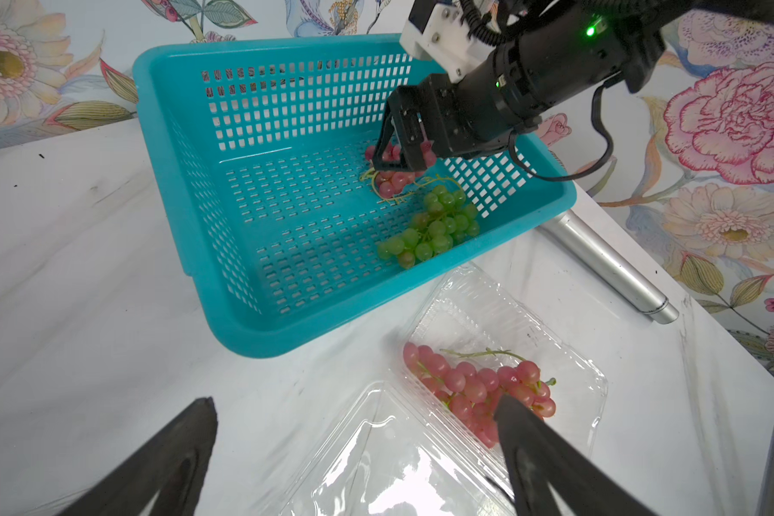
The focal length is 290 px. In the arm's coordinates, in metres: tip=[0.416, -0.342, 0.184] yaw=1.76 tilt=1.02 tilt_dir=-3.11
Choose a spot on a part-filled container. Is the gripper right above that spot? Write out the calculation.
Part-filled container: pixel (574, 348)
Spot straight below the gripper: (309, 425)
Offset right in the picture ≈ 0.296 m
Offset up in the picture ≈ 0.071 m
Picture right, in the arm's axes = (cos(yaw), sin(yaw)) = (cos(1.76), sin(1.76)) = (-0.188, 0.982)
Picture up, in the arm's axes = (-sin(yaw), cos(yaw)) = (-0.982, -0.188)
Move = offset right · picture right + offset up · picture up = 0.296 · (-0.188, 0.982) + 0.071 · (-0.982, -0.188) = (-0.125, 0.277) m
Target = tip + move = (0.416, -0.342) + (-0.125, 0.277) = (0.291, -0.065) m
Length of the move = √((-0.125)² + 0.277²) = 0.304 m
Lined up (within 0.02 m)? 0.304 ≥ 0.02, so no
